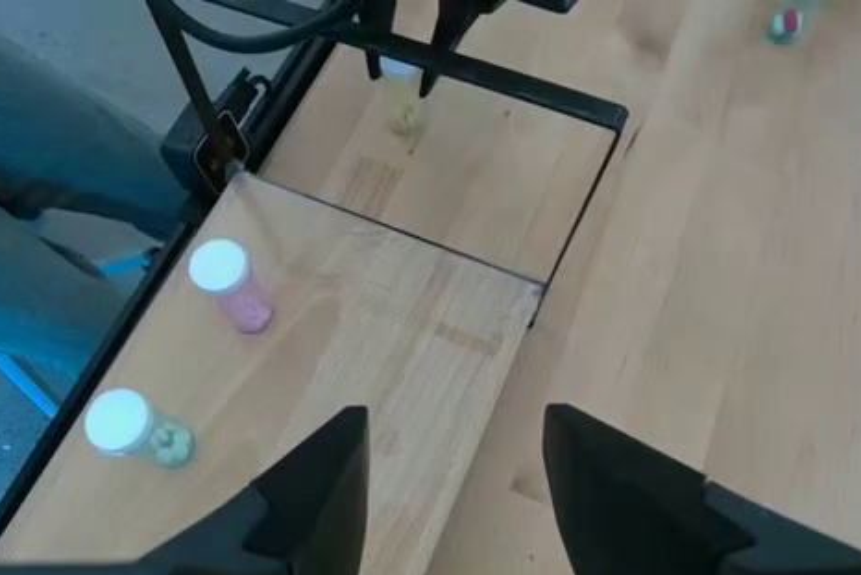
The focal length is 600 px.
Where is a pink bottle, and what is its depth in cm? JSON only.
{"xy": [222, 270], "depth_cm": 27.3}
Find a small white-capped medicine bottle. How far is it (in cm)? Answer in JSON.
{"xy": [128, 428], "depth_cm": 24.9}
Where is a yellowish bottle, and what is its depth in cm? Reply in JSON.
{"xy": [401, 113], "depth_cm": 43.3}
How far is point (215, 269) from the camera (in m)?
0.27
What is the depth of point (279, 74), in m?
0.45
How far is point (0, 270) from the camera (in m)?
0.70
